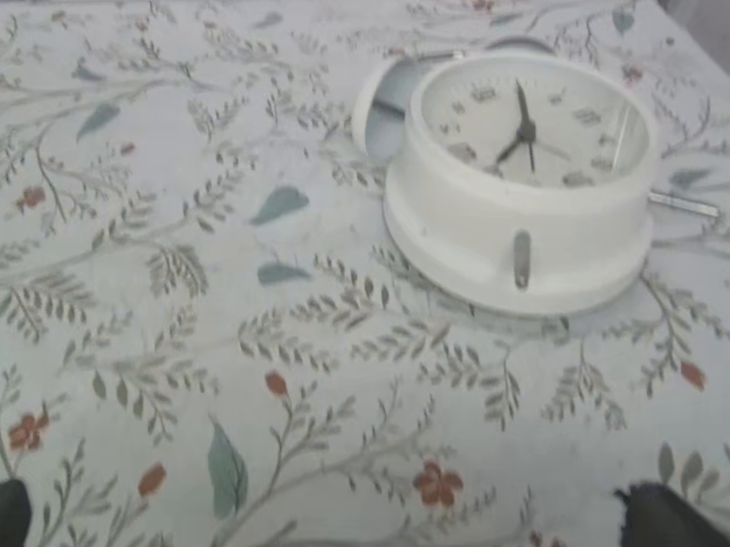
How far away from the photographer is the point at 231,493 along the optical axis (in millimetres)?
213

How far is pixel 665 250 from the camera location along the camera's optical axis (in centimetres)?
29.2

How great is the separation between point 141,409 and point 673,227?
240mm

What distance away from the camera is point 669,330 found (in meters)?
0.265

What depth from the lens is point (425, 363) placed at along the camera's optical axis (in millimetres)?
248

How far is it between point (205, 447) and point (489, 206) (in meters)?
0.128

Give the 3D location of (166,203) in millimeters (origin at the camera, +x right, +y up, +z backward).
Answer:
(-93, 32, -290)

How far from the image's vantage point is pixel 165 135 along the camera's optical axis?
0.321 metres

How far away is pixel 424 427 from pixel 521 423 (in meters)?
0.034

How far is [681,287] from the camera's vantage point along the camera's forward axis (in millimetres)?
279

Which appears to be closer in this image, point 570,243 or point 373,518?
point 373,518

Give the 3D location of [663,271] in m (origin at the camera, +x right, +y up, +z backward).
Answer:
(0.127, 0.003, -0.285)

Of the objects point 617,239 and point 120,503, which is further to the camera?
point 617,239

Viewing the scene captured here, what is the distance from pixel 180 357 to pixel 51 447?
50 millimetres

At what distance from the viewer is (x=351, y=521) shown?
211 mm

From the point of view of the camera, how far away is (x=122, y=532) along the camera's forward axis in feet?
0.667

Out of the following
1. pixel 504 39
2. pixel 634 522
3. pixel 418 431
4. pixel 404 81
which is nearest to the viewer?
pixel 634 522

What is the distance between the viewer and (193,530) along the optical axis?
0.674 feet

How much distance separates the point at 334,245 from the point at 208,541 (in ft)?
0.399

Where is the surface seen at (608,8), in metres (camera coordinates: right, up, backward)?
(0.170, 0.175, -0.435)

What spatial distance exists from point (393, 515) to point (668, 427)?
0.333 feet

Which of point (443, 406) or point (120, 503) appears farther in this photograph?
point (443, 406)

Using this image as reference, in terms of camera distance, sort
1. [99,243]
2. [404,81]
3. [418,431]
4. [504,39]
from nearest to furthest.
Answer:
[418,431], [99,243], [404,81], [504,39]
